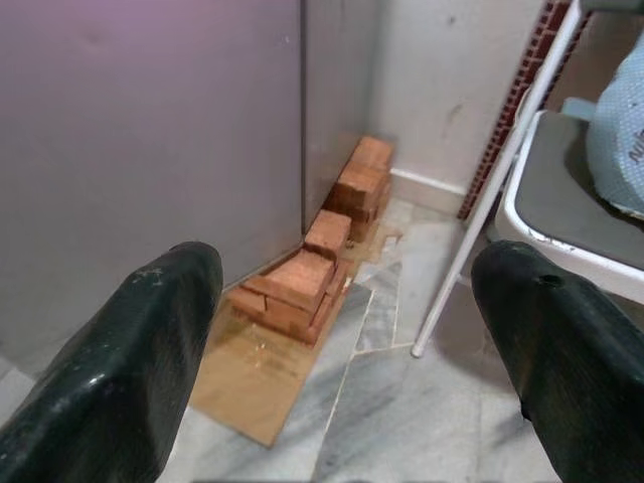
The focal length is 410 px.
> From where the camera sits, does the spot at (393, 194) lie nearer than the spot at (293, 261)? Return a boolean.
false
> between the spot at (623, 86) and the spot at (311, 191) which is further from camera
The spot at (311, 191) is further away.
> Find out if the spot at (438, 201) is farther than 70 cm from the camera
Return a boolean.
true
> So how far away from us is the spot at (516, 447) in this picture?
Roughly 76.1 cm from the viewpoint.
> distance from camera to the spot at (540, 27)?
Maybe 74.9 cm.
